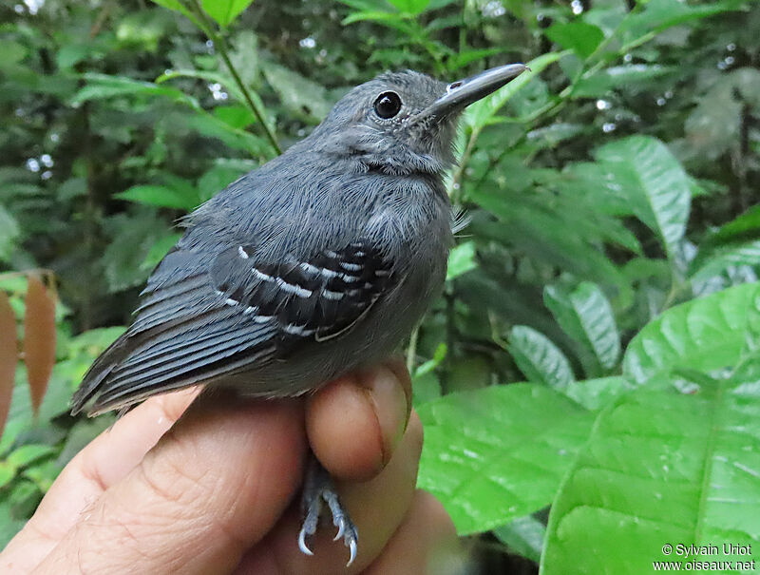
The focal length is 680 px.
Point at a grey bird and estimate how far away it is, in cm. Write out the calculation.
Location: (304, 261)
Endpoints: (95, 413), (513, 64)
Size in pixels = sqrt((513 - 95)^2 + (413 - 64)^2) = 545 px
Physical size ≈ 10.3 cm
Distance = focal length * physical size / size in pixels = 680 * 10.3 / 545 = 12.9 cm
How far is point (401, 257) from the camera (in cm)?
12.5
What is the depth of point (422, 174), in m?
0.146
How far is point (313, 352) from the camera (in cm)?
12.6
